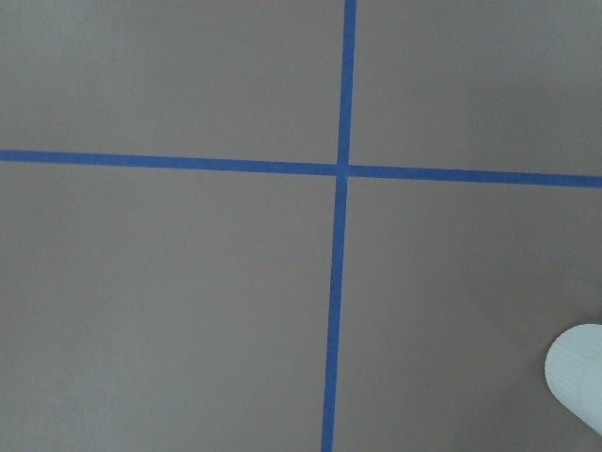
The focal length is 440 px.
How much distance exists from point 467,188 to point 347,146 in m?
0.107

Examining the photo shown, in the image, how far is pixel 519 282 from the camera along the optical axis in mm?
371

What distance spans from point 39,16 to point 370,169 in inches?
12.27

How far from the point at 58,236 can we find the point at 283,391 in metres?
0.235

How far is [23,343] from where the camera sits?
0.378 metres

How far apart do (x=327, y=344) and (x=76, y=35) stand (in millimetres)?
340

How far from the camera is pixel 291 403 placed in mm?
376

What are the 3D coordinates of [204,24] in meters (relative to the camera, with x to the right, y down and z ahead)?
(-0.082, -0.173, 0.371)

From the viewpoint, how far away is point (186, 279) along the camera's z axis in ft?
1.231

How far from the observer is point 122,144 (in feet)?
1.227

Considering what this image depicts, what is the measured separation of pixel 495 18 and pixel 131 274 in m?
0.378

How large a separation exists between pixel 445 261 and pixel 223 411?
0.230 meters

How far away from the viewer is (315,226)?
0.373 meters

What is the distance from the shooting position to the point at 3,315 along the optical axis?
1.240 ft

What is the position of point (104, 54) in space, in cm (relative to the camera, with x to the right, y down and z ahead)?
(-16.8, -14.9, 37.3)

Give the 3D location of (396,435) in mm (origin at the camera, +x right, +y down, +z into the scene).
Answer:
(82, 178, 376)

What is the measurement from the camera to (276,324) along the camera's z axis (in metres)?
0.375

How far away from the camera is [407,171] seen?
14.61 inches
